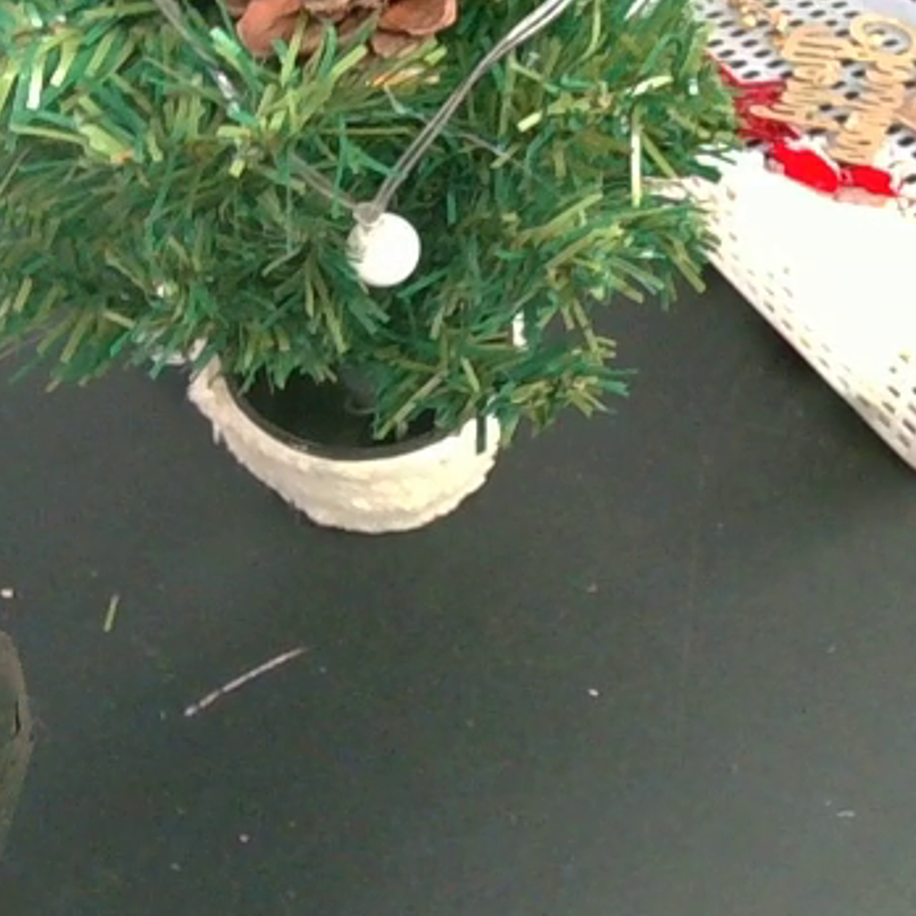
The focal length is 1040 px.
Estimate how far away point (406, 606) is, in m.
0.36
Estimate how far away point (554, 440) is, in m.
0.40
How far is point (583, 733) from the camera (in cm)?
33.3
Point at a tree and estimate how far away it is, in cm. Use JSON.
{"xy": [159, 180], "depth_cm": 19.2}
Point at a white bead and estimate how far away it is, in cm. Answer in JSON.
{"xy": [385, 248], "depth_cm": 21.4}
